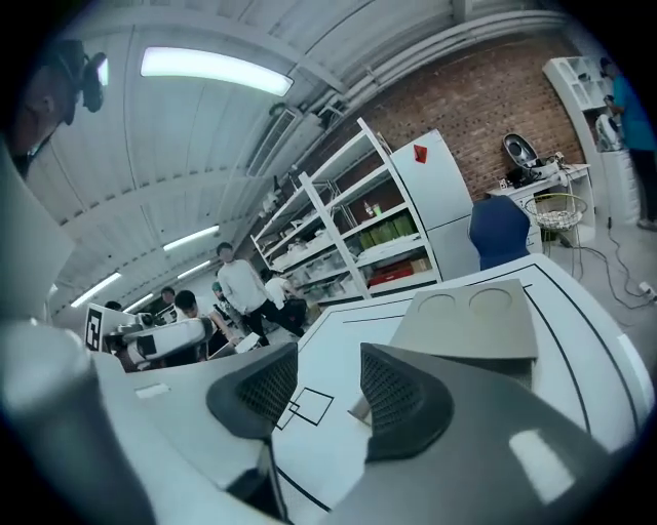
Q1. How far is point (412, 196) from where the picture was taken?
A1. Estimated at 54 inches.

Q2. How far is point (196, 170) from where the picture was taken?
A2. Estimated at 63 inches.

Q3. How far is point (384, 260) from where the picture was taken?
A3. Estimated at 93 inches.

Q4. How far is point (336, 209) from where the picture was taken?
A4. Estimated at 91 inches.

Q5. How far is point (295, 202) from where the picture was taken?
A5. Estimated at 91 inches.

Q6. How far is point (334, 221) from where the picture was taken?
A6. Estimated at 102 inches.

